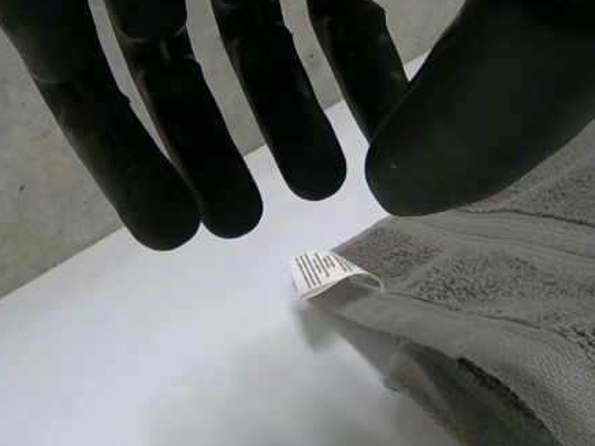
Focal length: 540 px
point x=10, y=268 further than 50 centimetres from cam Yes.
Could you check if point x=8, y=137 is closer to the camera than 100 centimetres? Yes.
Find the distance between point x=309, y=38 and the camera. 77.2 centimetres.
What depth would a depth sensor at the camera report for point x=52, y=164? 64.7 centimetres.
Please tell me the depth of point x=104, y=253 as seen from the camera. 62.9 centimetres.
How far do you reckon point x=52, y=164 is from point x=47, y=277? 13.3 centimetres.
